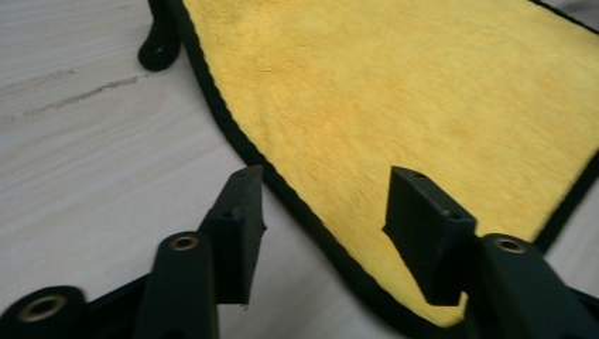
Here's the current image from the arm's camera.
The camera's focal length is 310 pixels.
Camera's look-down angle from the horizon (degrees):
55
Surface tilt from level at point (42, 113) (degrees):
0
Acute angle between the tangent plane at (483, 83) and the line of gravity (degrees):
89
